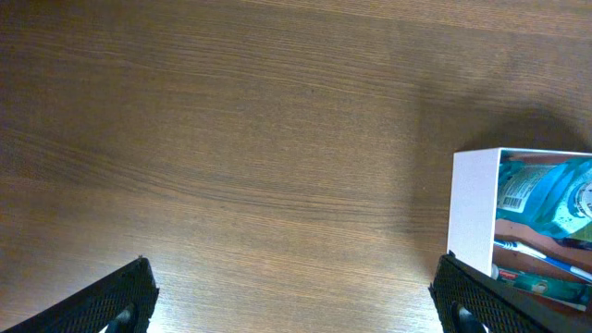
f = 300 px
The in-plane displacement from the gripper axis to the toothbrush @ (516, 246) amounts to 275 millimetres to the right and 181 millimetres down.
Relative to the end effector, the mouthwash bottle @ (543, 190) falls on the right.
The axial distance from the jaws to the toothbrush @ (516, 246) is 222 millimetres.
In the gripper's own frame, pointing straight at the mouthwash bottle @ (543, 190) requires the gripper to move down.
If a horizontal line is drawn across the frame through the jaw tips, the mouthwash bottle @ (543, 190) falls above it.
